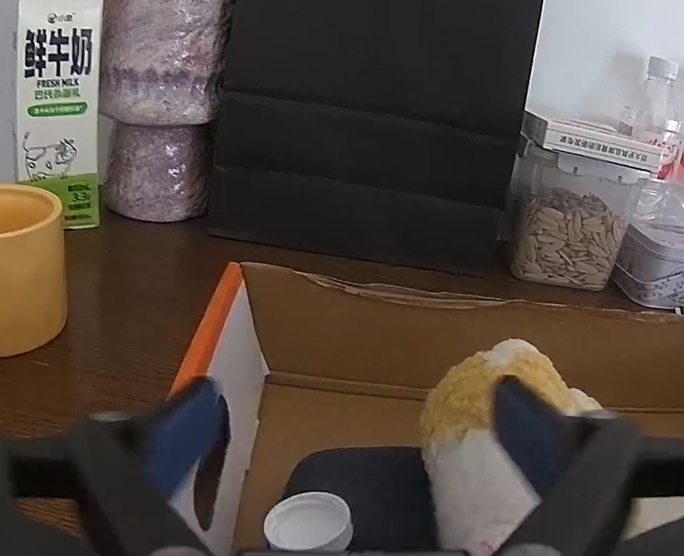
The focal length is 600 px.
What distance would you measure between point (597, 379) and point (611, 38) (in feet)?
1.281

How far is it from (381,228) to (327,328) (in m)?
0.211

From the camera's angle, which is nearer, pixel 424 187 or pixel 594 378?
pixel 594 378

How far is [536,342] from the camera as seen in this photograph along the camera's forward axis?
1.071 ft

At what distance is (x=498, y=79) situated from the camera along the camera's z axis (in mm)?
462

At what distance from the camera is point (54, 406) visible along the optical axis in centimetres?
28.7

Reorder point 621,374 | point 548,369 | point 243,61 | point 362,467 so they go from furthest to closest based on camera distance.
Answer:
1. point 243,61
2. point 621,374
3. point 362,467
4. point 548,369

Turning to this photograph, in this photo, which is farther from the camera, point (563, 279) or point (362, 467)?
point (563, 279)

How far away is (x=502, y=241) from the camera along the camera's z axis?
0.561 metres

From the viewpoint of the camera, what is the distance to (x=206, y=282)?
444 millimetres

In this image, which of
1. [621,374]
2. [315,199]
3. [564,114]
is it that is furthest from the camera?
[564,114]

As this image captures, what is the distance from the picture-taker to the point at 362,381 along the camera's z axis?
0.338 metres

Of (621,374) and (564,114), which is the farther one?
(564,114)

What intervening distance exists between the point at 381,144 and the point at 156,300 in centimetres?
22.3

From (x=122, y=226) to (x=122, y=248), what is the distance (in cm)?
5.0

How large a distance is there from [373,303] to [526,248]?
253mm

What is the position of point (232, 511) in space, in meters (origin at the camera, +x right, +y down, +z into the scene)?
(-0.046, 0.097, 0.236)

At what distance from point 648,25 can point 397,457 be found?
1.754 ft

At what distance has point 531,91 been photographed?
575 mm

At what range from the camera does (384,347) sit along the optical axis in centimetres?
32.9

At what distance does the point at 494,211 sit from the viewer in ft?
1.659

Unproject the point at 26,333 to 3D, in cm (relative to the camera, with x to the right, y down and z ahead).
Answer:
(-18.5, 3.5, 31.8)

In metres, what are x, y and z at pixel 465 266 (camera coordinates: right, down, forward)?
(0.108, -0.009, 0.526)
